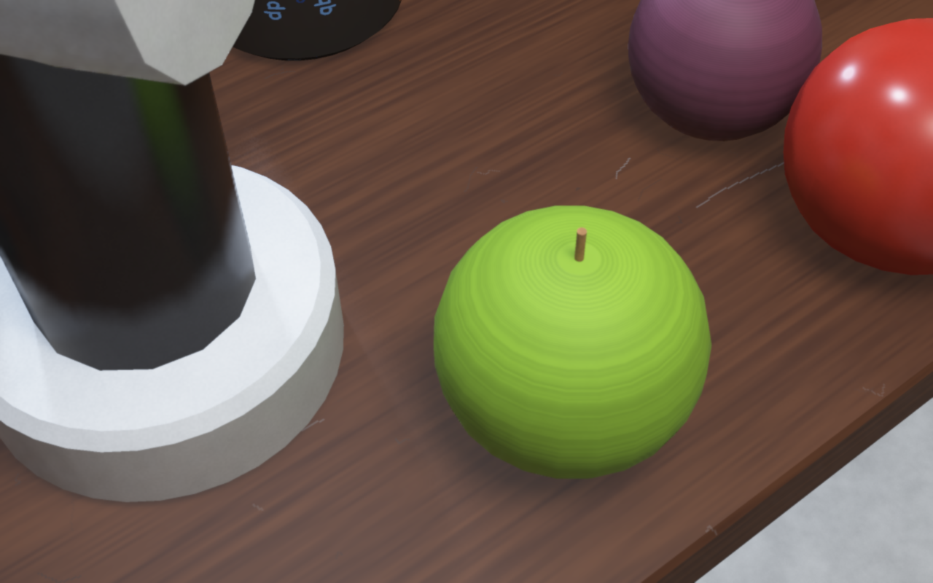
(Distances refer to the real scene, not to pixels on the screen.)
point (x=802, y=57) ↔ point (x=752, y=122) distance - 0.026m
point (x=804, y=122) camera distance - 0.346m
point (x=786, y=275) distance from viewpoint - 0.372m
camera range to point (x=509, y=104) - 0.427m
